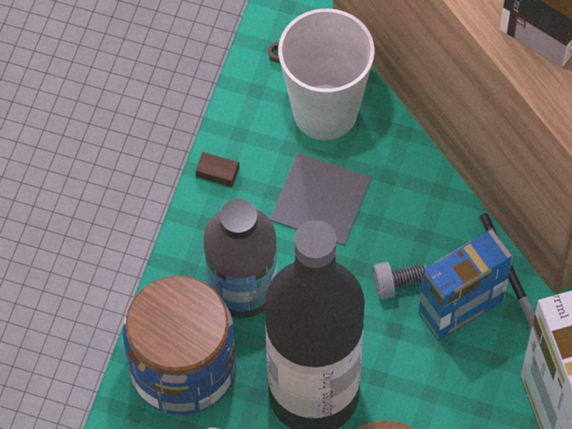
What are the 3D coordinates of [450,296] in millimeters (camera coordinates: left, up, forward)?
(-133, -66, 1808)

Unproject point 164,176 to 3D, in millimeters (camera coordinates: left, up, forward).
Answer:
(163, 51, 2995)

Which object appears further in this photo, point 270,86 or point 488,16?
point 270,86

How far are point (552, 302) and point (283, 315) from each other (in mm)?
213

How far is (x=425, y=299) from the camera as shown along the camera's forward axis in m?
1.854

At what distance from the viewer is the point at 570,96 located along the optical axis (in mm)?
1723

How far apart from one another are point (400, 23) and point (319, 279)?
0.337 metres

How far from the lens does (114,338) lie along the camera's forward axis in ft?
9.492

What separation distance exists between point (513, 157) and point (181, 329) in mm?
302

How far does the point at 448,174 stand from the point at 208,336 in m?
0.298

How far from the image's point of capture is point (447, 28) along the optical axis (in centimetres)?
178.7

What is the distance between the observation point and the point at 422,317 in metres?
1.886

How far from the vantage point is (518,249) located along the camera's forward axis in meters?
1.919

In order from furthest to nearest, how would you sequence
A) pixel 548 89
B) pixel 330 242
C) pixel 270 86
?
pixel 270 86, pixel 548 89, pixel 330 242

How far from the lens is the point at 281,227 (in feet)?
6.336

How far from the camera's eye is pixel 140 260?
2.941 m

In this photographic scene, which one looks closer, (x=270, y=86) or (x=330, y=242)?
(x=330, y=242)
